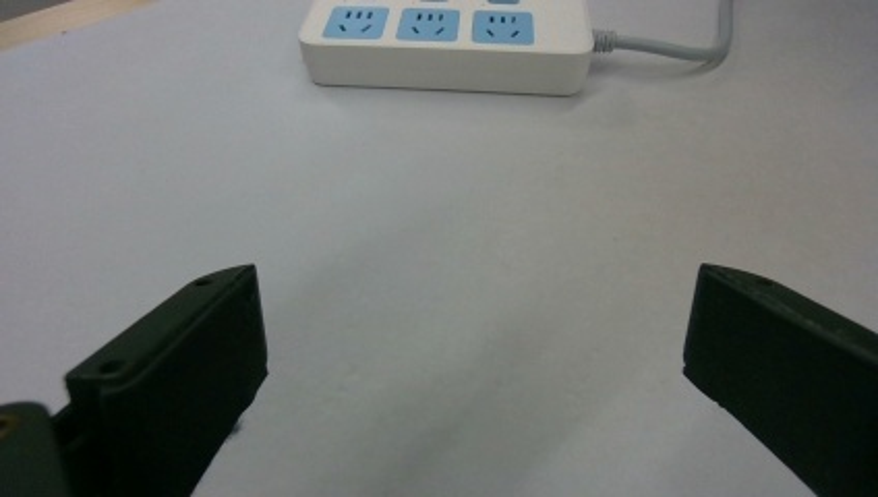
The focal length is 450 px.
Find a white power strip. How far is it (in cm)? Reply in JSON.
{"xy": [471, 46], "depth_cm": 24.7}
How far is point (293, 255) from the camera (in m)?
0.203
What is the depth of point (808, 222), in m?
0.212
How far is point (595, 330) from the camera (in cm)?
18.2
